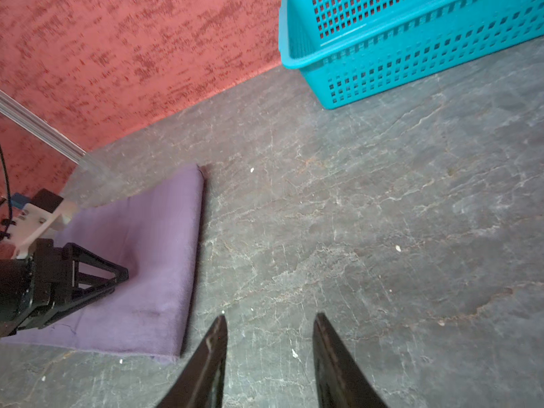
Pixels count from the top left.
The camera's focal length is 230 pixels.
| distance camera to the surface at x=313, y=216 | 289mm |
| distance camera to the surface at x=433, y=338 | 189mm |
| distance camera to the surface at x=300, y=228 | 287mm |
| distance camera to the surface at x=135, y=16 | 468mm |
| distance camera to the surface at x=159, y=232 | 362mm |
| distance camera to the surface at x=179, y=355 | 264mm |
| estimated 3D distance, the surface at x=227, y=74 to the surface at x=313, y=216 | 451mm |
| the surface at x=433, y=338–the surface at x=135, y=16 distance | 688mm |
